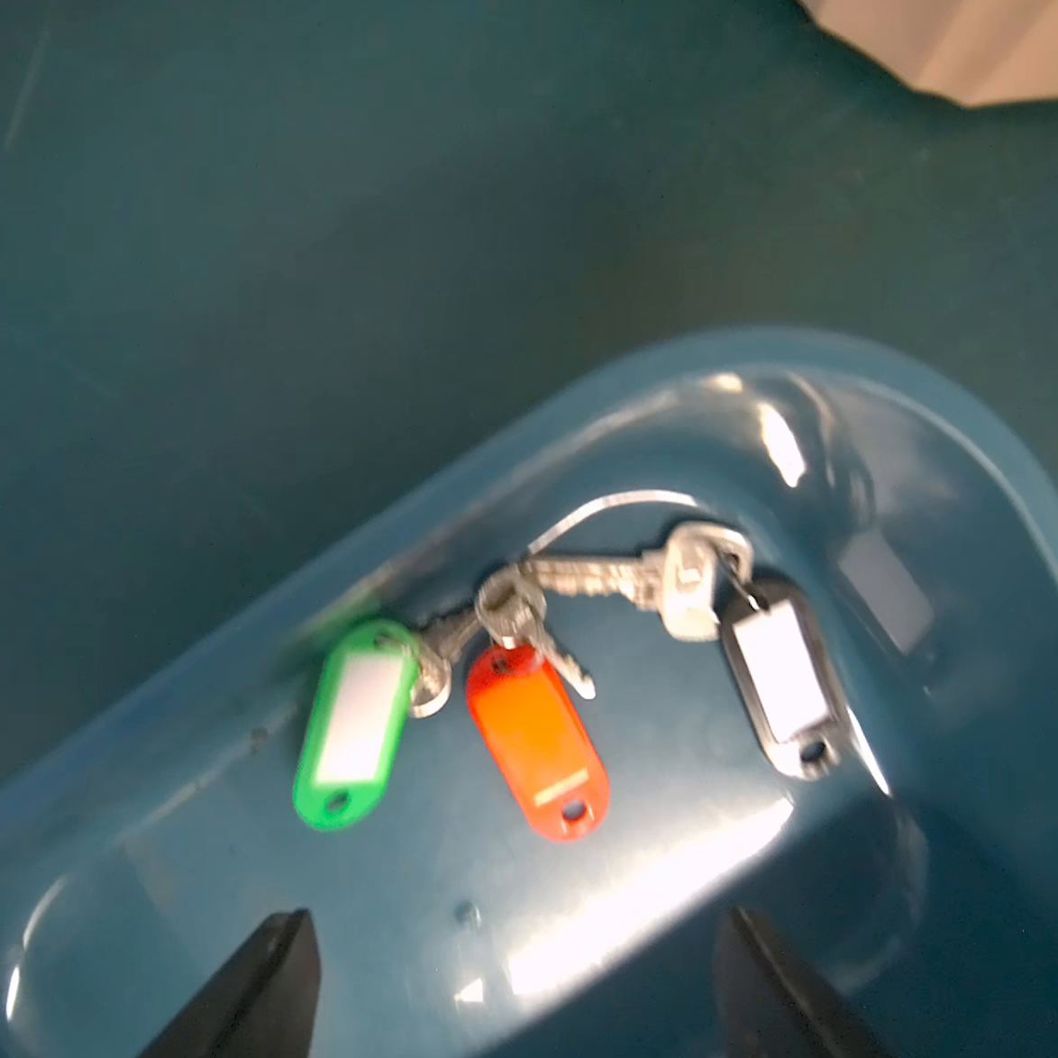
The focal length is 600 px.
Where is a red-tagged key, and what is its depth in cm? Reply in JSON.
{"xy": [535, 749], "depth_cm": 13.9}
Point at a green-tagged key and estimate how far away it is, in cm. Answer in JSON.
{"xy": [355, 722], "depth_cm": 13.1}
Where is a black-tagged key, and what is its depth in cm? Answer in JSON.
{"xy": [779, 675], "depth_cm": 13.8}
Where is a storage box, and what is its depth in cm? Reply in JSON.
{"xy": [1056, 522], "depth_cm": 9.0}
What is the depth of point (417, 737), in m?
0.144
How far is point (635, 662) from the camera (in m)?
0.142
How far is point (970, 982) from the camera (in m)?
0.138
